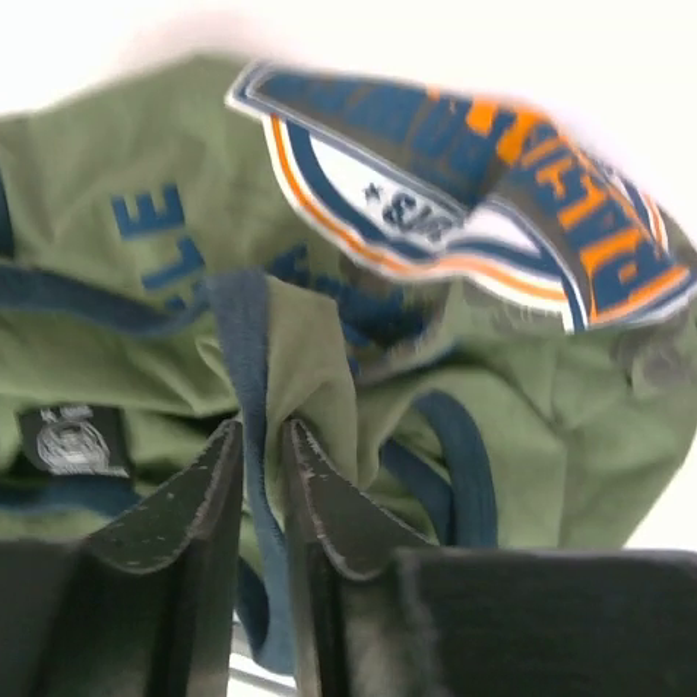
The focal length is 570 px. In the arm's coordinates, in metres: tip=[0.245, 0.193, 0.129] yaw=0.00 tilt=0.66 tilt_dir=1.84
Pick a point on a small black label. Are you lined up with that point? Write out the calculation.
Small black label: at (69, 440)
Spot straight below the gripper: (261, 428)
Error right in the image ≈ -0.091 m
Error up in the image ≈ -0.035 m
Image right, in the arm's axes = (cos(yaw), sin(yaw)) = (cos(0.00), sin(0.00)) = (1.000, 0.000)
Image up, in the arm's axes = (-sin(yaw), cos(yaw)) = (0.000, 1.000)
Move = error right * image right + error up * image up = -0.091 * (1.000, 0.000) + (-0.035) * (0.000, 1.000) = (-0.091, -0.035) m
Goal = tip + move = (0.245, 0.193) + (-0.091, -0.035) = (0.154, 0.158) m
Distance to move = sqrt((-0.091)^2 + (-0.035)^2) = 0.097 m
Lined up (within 0.02 m)? 0.097 >= 0.02, so no
